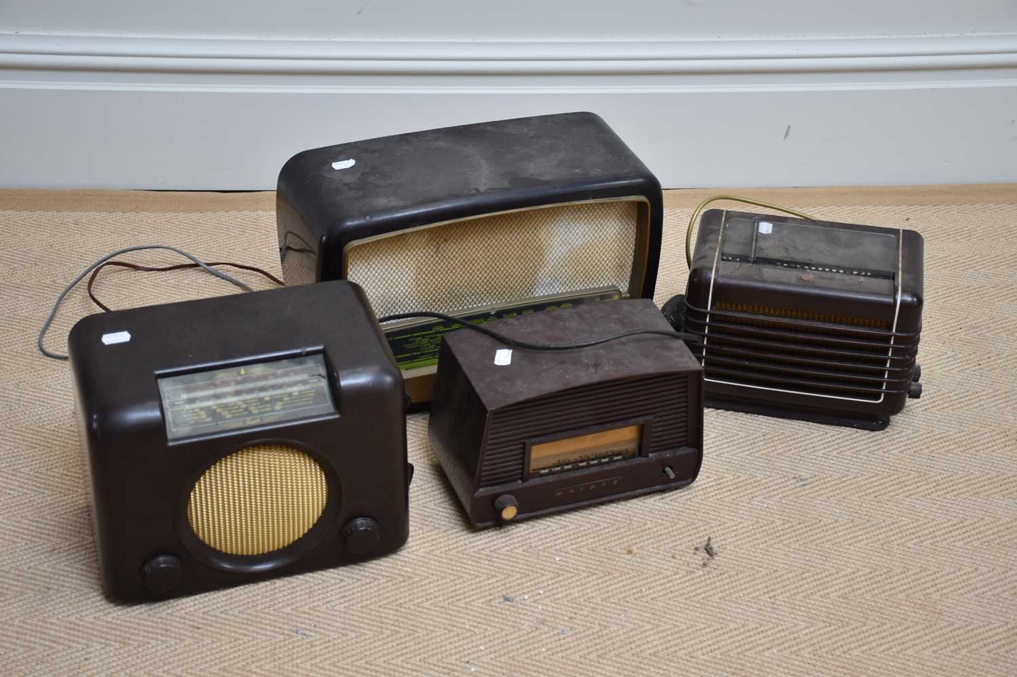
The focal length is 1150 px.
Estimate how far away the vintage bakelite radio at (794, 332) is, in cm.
149.0
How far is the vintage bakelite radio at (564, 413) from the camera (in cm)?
134.5
